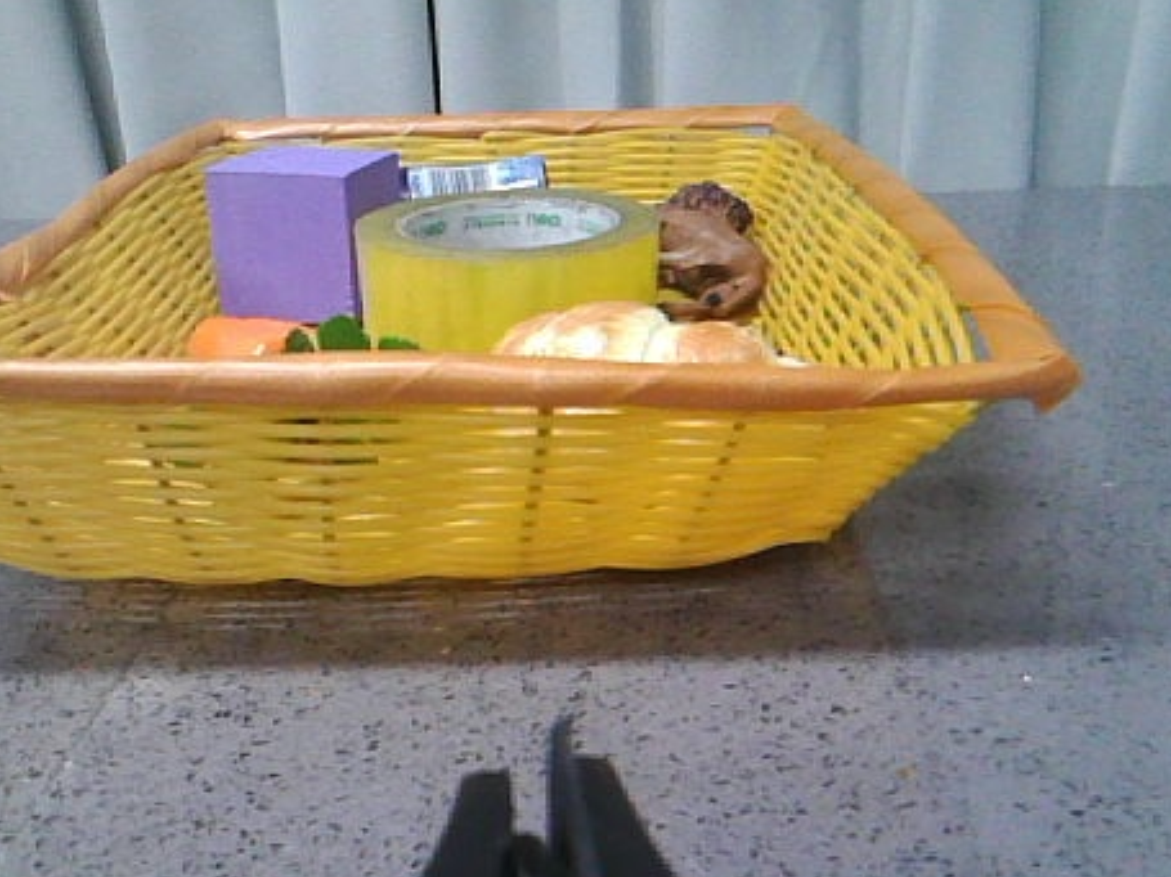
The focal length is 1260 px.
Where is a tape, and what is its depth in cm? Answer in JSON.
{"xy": [505, 268], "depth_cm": 41.4}
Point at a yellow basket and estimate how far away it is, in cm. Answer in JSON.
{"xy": [400, 433], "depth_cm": 26.4}
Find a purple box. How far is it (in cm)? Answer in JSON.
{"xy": [299, 219], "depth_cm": 49.4}
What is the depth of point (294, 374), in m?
0.254
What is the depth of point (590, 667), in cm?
29.8
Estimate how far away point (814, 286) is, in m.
0.442
